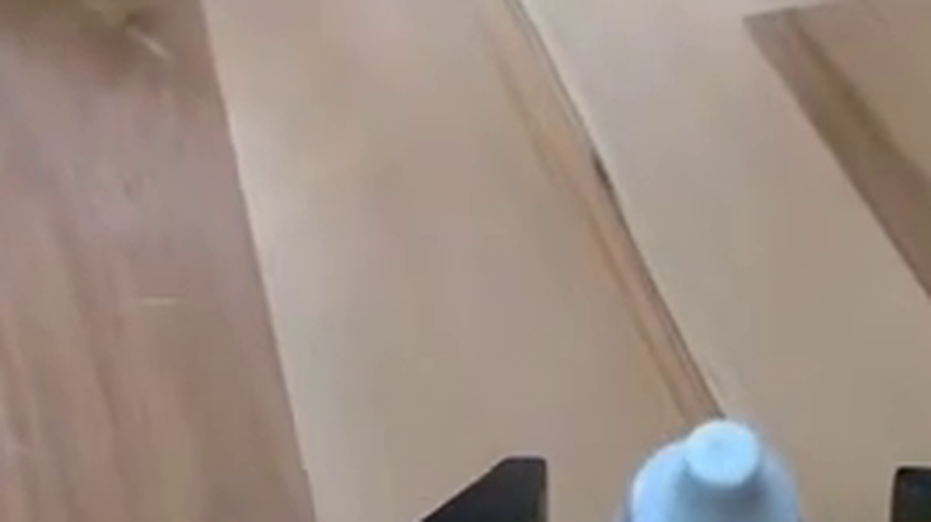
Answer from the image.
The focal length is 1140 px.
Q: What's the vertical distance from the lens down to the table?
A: About 12.1 cm.
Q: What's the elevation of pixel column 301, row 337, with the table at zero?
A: About 0.0 cm.
